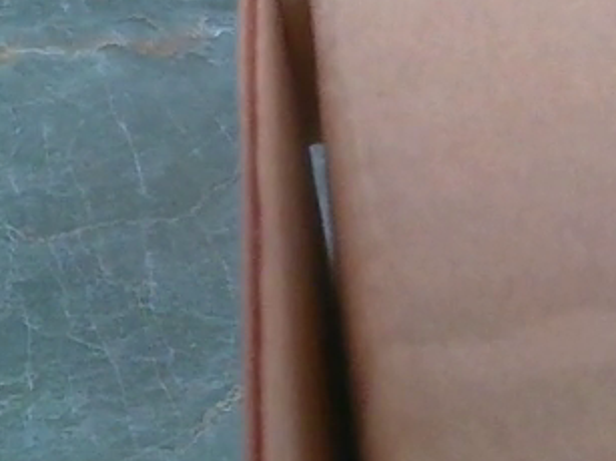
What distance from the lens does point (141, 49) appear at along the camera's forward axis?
9.12 inches

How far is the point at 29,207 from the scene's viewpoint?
0.664 ft

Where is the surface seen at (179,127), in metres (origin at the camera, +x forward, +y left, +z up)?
(0.227, 0.036, 0.029)

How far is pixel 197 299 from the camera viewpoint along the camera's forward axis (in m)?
0.21

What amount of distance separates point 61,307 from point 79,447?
0.03 metres

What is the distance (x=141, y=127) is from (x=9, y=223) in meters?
0.04

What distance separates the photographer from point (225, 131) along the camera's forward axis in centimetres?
23.3

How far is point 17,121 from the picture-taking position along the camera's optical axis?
210 millimetres

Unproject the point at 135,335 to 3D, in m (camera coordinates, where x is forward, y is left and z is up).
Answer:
(0.201, 0.042, -0.026)

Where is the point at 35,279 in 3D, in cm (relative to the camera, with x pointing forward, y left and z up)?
(19.7, 6.5, -1.2)

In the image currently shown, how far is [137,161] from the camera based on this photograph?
218 mm

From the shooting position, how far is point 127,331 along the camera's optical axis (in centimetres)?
20.0

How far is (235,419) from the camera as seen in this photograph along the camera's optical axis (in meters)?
0.20

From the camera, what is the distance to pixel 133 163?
0.22 metres
